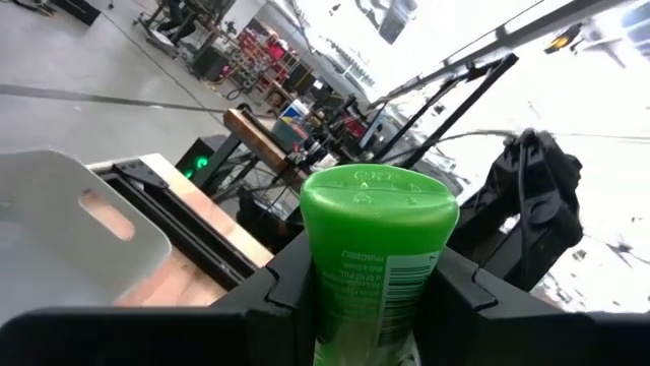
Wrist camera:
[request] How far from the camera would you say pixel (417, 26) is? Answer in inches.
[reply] 142.4
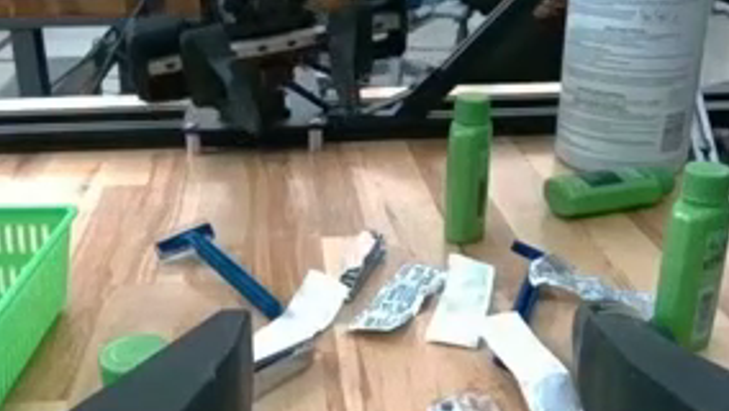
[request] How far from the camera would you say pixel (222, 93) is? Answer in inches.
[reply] 20.9
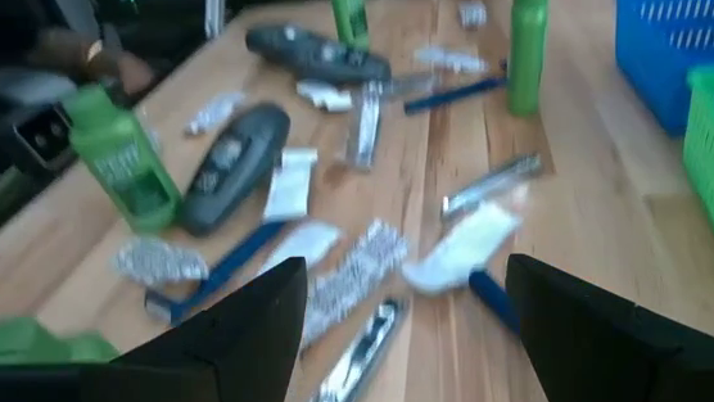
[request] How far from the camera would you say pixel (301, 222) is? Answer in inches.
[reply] 10.7
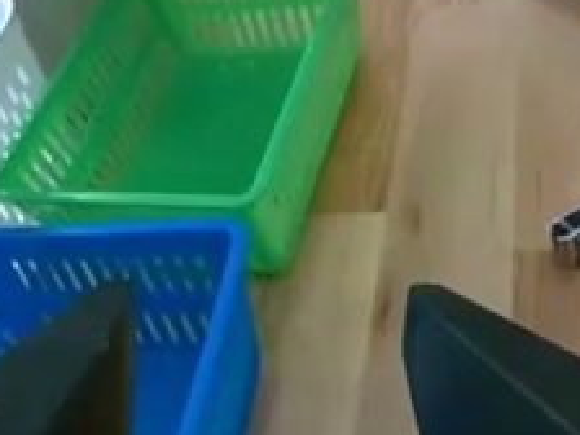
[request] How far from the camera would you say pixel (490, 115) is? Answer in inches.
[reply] 12.9
